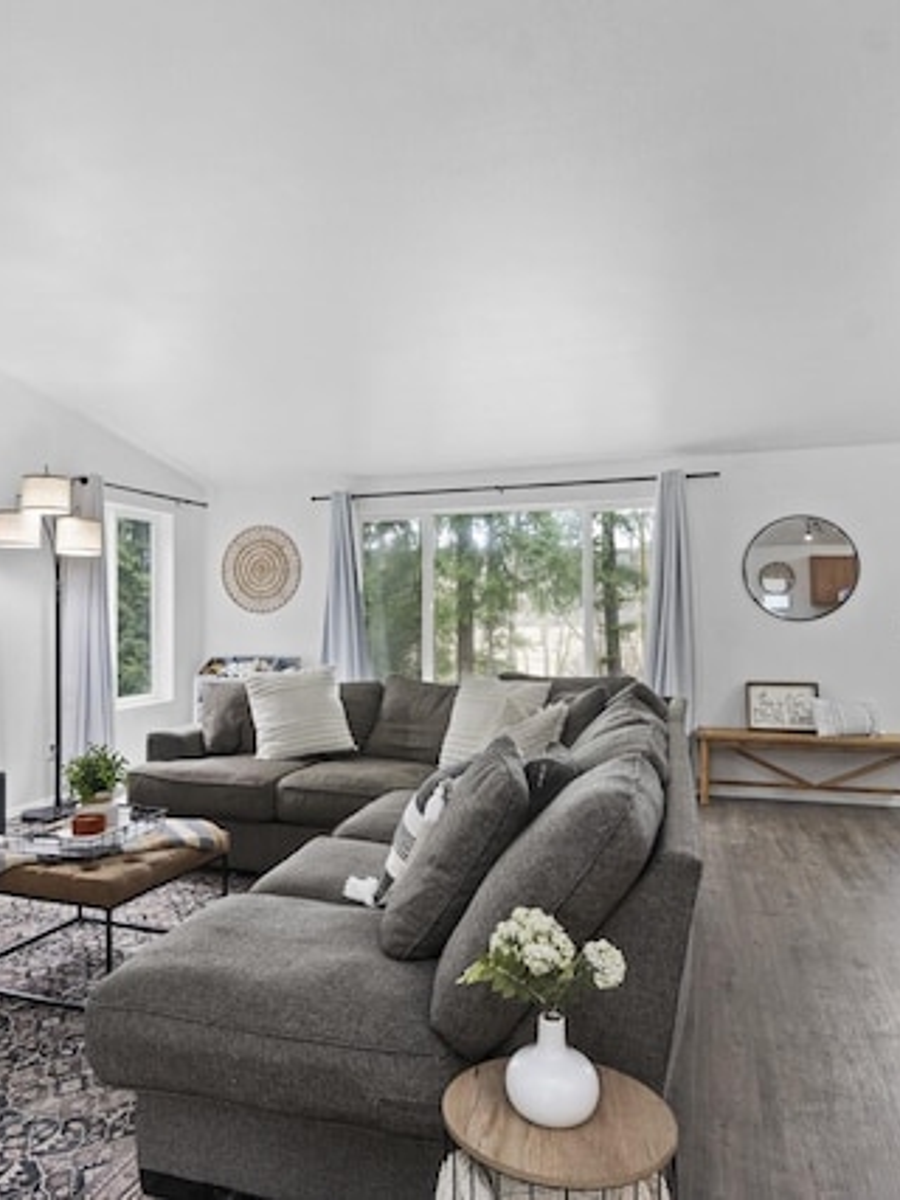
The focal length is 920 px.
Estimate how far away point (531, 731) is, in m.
3.740
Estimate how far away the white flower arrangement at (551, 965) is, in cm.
142.8
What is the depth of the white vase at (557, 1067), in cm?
137.1
